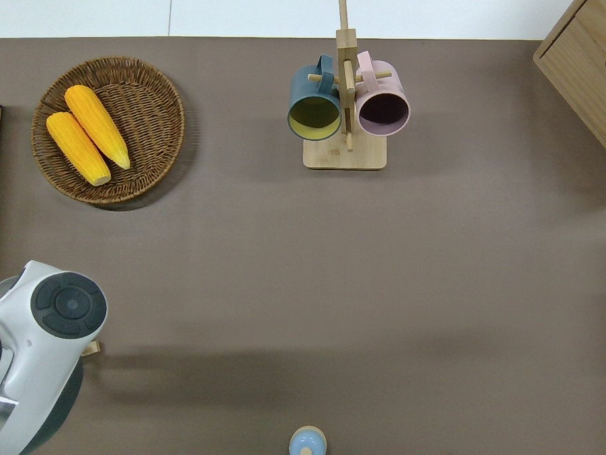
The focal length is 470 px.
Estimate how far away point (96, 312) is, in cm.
46.6
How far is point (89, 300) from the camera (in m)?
0.465
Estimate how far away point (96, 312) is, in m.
0.466
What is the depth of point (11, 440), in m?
0.414
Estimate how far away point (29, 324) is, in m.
0.424
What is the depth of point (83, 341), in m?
0.450
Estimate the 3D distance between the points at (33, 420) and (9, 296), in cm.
12.4
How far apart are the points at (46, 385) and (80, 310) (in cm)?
7.1
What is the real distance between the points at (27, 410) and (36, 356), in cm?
4.8
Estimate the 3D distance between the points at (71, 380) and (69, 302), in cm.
8.3
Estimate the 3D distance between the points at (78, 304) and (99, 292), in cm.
2.6
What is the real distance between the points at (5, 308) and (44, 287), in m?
0.052
